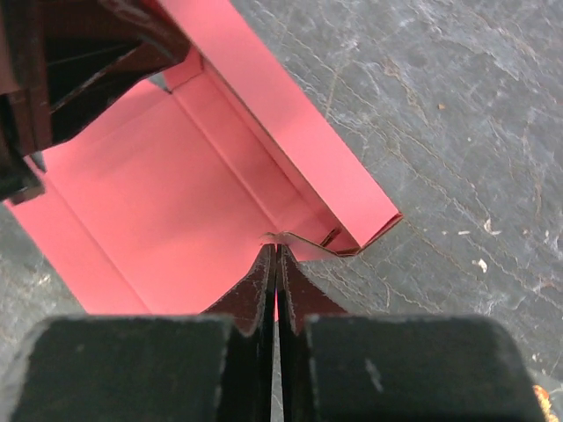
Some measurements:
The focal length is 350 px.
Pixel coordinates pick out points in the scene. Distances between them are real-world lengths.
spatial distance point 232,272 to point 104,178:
3.5 inches.
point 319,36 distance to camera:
8.5 inches.
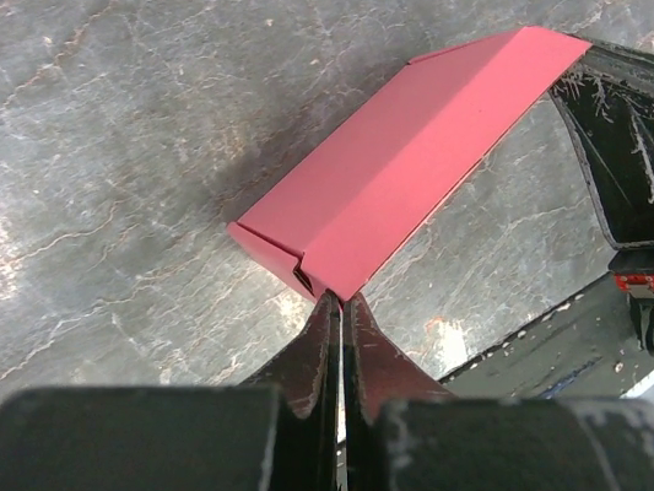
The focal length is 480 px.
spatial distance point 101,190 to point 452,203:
7.1 inches.
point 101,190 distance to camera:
7.7 inches.
